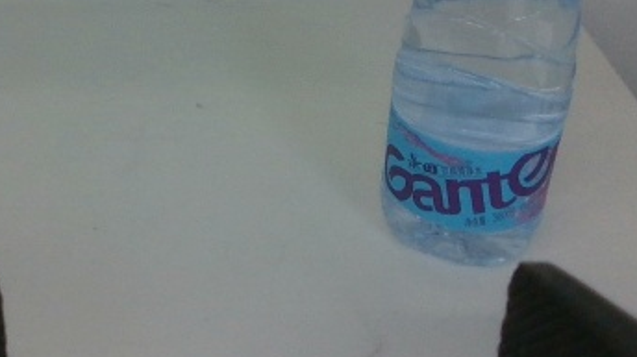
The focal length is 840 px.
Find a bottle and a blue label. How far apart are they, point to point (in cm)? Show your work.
Bottle: pixel (489, 45), depth ≈ 29.0 cm
Blue label: pixel (473, 189), depth ≈ 31.4 cm
Offset in the image plane ≈ 5.3 cm
Depth offset = 31.4 - 29.0 = 2.4 cm
Distance = √(offset in the image plane² + depth offset²) = √(5.3² + 2.4²) = 5.8 cm
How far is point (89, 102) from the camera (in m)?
0.450
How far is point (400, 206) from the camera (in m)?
0.340
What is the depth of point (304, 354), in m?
0.306
